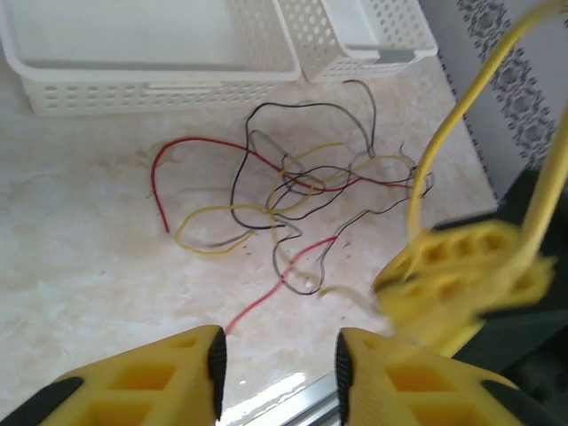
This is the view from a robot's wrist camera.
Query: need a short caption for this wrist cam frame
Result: Tangled wires on a pale marbled surface beside plastic baskets, seen from above a yellow and black gripper.
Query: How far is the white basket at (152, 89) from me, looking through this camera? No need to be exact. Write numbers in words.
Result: Thirty-one centimetres
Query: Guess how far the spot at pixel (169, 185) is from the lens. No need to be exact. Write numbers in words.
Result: Thirty-five centimetres
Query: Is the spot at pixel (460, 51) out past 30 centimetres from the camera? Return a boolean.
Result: True
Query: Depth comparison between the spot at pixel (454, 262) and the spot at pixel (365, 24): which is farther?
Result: The spot at pixel (365, 24)
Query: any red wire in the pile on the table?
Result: Yes, there's red wire mixed in with the others.
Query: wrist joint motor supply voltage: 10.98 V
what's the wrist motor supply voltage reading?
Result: 10.98 V
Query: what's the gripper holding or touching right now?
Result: Nothing that I can see, the jaws are open with a gap between them.
